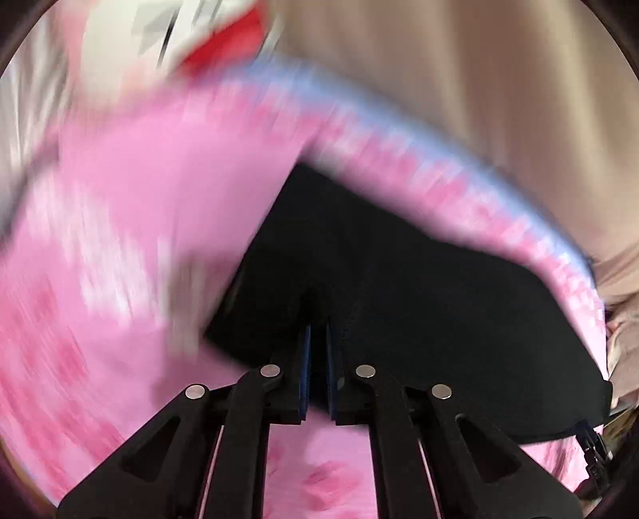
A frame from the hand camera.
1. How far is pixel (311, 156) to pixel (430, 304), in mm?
Roughly 182 mm
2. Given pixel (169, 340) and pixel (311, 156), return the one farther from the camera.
Pixel (311, 156)
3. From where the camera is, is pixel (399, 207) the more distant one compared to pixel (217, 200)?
Yes
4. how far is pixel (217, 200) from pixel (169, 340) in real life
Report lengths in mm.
Roughly 112 mm
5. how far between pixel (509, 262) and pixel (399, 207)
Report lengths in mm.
Roughly 156 mm
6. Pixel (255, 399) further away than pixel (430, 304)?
No
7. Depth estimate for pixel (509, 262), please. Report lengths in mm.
Roughly 224 mm
